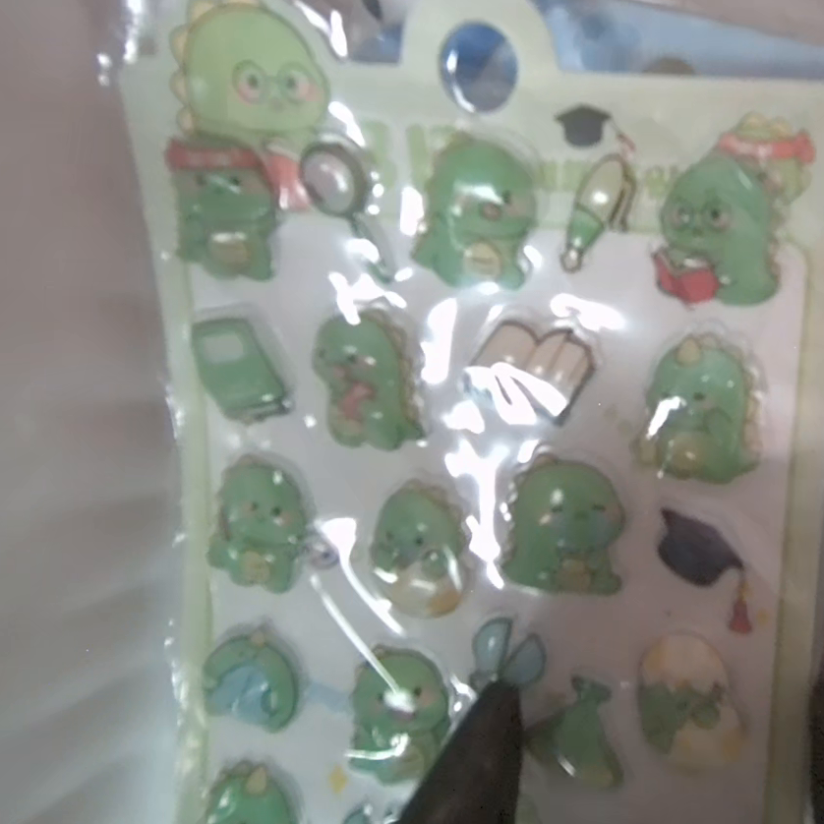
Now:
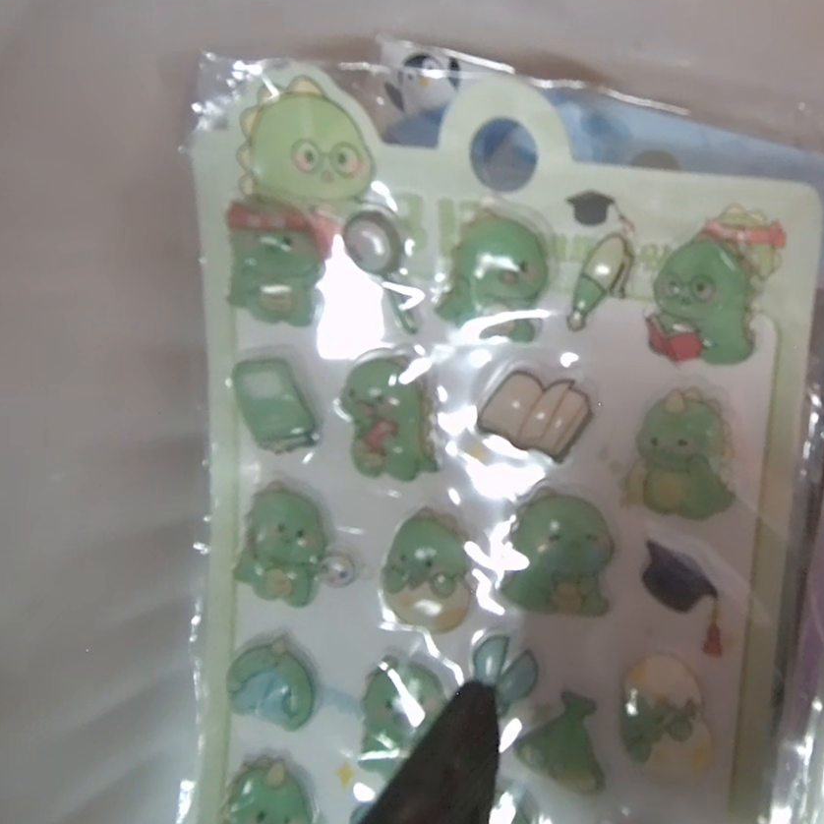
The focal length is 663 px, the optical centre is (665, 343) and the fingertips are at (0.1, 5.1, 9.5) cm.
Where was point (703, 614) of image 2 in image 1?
[728, 589]
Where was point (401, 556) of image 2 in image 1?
[388, 533]
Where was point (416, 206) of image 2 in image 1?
[381, 133]
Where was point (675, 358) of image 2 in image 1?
[687, 299]
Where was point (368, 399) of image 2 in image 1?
[340, 359]
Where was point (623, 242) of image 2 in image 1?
[623, 165]
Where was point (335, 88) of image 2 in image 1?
out of view
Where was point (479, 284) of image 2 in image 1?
[458, 222]
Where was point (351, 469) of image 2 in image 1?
[328, 438]
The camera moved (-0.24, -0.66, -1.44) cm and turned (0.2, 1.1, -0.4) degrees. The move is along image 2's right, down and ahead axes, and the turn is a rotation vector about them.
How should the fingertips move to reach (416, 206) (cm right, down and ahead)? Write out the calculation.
In image 1: (381, 133)
Lens distortion: small
Without the rotation = (381, 133) rotated by (-0.2, -1.1, 0.4) degrees = (368, 132)
Disparity in y = 132 − 206 = -74 px
Pixels from centre = 132 − 343 = -211 px
Depth = (focal length × move down − pixels from centre × move ahead) / disparity = (663 × (-0.66) − (-211) × (-1.44)) / (-74) = (-437.58 − 303.84) / (-74) = -741.42 / (-74) = 10.0 cm
Right of the camera ≈ -3.8 cm
Down from the camera ≈ -1.9 cm
From the fingertips = (right, down, depth) − fingertips = (-3.8, -1.9, 10.0) − (0.1, 5.1, 9.5) = (-3.9, -7.0, 0.5) cm
Between the fingers? no
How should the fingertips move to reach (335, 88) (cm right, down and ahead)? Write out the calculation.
In image 1: out of view, so can't triangulate
Depth ≈ 10.1 cm
Right of the camera ≈ -5.0 cm
Down from the camera ≈ -3.6 cm
From the fingertips = (right, down, depth) − fingertips = (-5.0, -3.6, 10.1) − (0.1, 5.1, 9.5) = (-5.1, -8.7, 0.6) cm
Between the fingers? no
